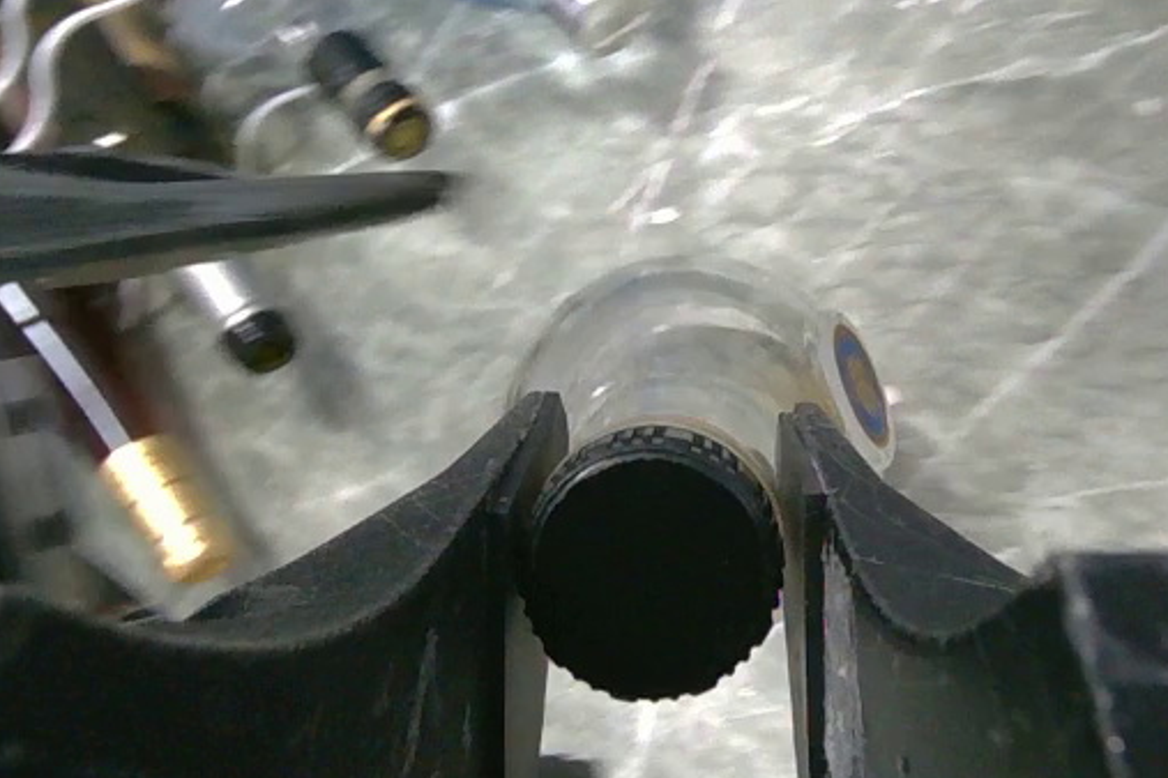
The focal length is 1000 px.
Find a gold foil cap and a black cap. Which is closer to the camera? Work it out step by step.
Gold foil cap: pixel (146, 468), depth ≈ 41.8 cm
Black cap: pixel (653, 535), depth ≈ 11.0 cm
Compare the depths: 11.0 < 41.8
Closer: black cap
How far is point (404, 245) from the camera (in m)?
0.44
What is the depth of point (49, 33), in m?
0.39
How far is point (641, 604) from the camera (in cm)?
11.1
